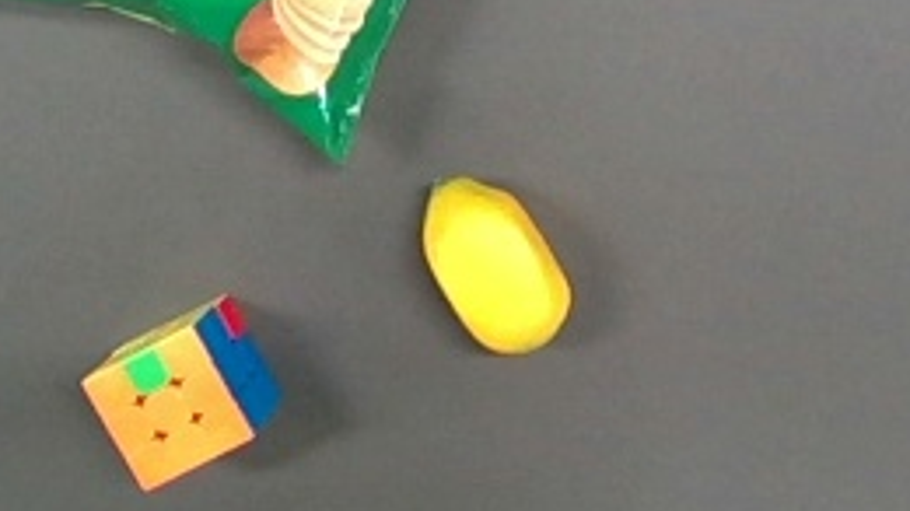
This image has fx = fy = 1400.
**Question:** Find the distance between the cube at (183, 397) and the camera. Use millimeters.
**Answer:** It's roughly 561 millimeters from the lens.

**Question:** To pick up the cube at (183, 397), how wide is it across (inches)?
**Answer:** About 2.7 inches, judging by the image.

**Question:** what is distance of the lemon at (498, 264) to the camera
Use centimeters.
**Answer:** The depth is 56.2 centimeters.

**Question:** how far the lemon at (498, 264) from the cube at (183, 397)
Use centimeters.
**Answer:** They're about 13.8 centimeters apart.

